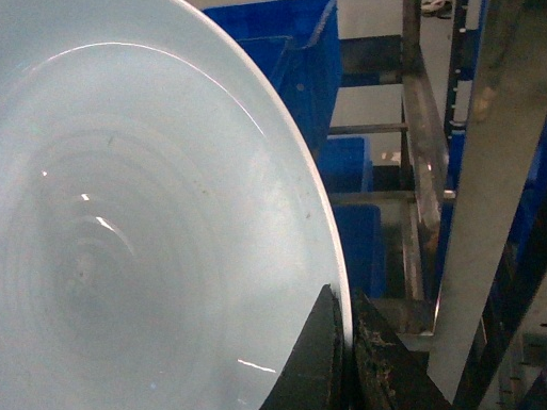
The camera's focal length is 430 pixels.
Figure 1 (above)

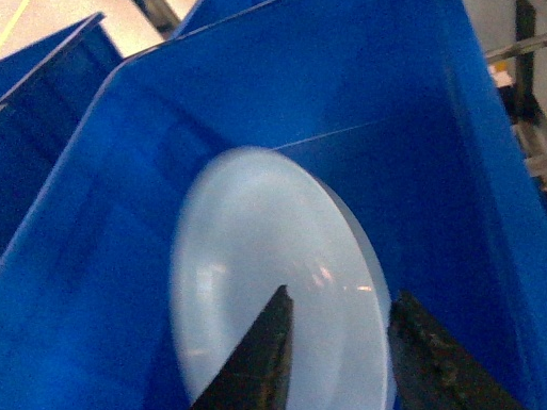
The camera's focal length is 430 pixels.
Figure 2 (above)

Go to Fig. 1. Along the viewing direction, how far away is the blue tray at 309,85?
About 25.6 in
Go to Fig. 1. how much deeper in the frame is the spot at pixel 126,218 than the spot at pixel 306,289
About 1.2 in
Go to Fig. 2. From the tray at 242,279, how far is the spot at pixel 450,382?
About 8.8 in
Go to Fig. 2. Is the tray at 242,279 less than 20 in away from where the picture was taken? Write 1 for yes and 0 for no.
1
